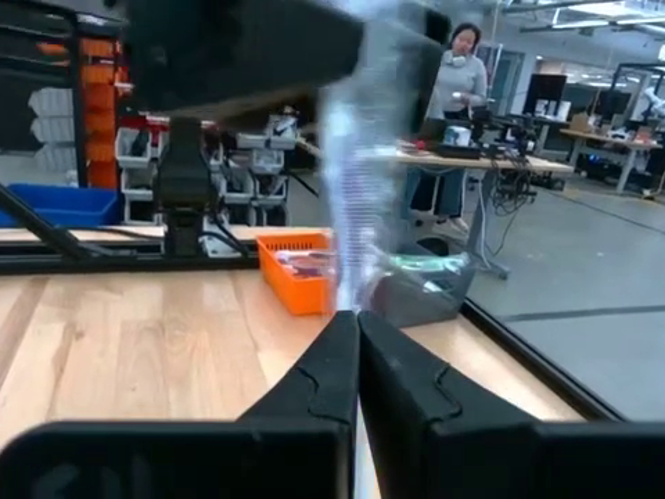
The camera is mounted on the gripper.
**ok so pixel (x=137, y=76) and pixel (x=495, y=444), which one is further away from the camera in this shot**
pixel (x=137, y=76)

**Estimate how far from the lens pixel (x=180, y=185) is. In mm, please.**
~588 mm

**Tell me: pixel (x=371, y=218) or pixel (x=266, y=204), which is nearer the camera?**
pixel (x=371, y=218)

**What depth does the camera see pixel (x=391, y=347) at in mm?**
~83 mm

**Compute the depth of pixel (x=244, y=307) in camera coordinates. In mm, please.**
~571 mm

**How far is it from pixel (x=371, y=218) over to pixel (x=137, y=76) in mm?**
~83 mm

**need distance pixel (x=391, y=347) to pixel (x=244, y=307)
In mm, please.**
~507 mm

